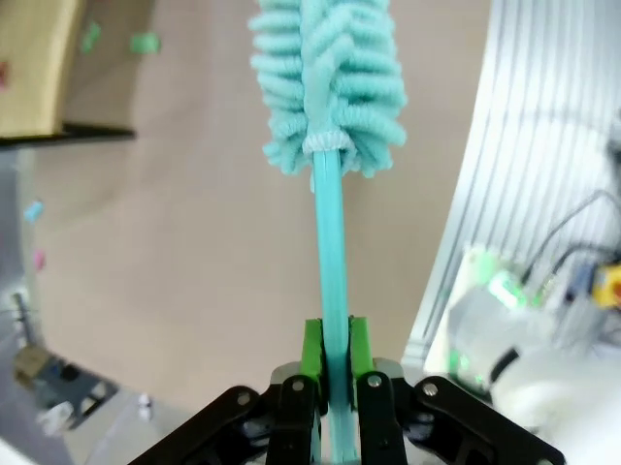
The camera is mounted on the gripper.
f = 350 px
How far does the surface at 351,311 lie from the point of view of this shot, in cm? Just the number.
44.1
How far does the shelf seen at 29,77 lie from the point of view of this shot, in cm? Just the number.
22.3
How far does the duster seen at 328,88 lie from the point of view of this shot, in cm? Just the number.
11.2
